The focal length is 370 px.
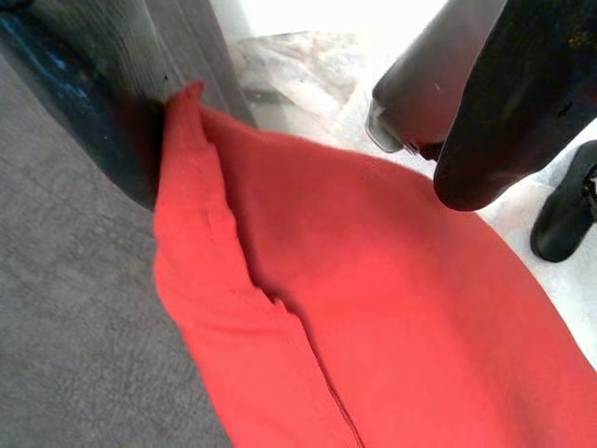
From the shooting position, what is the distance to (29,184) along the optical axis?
0.588 feet

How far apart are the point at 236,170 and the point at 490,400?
82 millimetres

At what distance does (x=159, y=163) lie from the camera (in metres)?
0.067

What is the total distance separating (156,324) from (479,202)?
0.538 ft

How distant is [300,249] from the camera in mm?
82

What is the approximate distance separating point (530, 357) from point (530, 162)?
0.059 m

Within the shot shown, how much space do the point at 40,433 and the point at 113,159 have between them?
19.5 centimetres

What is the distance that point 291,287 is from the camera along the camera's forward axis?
0.265 feet

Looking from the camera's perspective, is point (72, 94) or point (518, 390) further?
point (518, 390)

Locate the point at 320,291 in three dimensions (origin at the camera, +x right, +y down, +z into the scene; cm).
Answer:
(0.4, 1.5, 8.3)

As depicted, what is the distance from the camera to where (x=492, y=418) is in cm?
8.9

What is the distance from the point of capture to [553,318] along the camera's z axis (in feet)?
0.373

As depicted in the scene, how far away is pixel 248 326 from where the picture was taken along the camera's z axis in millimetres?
80

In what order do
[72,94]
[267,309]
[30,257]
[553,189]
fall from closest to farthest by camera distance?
[72,94]
[267,309]
[30,257]
[553,189]

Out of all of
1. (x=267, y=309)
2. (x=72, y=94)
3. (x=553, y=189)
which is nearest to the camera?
(x=72, y=94)

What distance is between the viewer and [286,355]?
0.082 meters

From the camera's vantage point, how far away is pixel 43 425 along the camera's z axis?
0.184 m

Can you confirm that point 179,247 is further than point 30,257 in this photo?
No

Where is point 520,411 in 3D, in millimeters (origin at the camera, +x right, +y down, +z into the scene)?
(57, 49, 95)

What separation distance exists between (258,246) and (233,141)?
2.3 centimetres

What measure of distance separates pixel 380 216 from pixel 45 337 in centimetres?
18.1

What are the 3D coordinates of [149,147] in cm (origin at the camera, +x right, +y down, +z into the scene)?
(-2.7, -1.3, 6.5)

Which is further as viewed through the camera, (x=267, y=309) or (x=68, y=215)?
(x=68, y=215)
